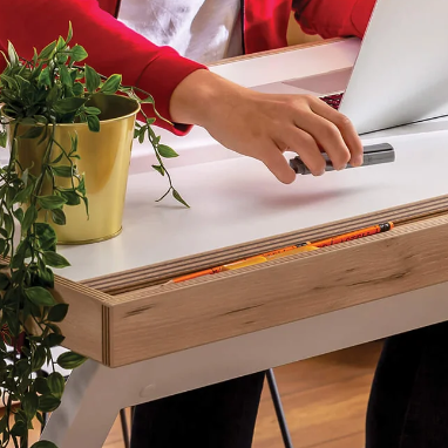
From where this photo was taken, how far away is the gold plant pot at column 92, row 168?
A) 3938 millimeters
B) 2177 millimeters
B) 2177 millimeters
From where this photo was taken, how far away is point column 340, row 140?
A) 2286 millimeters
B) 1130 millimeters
A) 2286 millimeters
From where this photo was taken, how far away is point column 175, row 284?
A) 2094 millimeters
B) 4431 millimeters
A) 2094 millimeters
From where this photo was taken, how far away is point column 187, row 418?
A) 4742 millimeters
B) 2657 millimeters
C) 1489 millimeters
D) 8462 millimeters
B) 2657 millimeters
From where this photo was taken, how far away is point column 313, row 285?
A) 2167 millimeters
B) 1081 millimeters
A) 2167 millimeters
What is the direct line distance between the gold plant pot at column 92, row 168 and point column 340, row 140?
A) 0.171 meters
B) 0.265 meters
B) 0.265 meters
